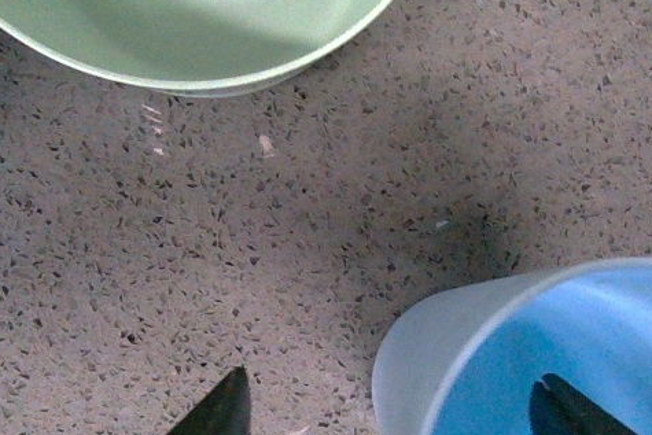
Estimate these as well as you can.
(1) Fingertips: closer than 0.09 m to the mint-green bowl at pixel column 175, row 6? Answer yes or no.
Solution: No
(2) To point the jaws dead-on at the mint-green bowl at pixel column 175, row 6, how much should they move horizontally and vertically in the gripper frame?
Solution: Left: 0.056 m / up: 0.058 m
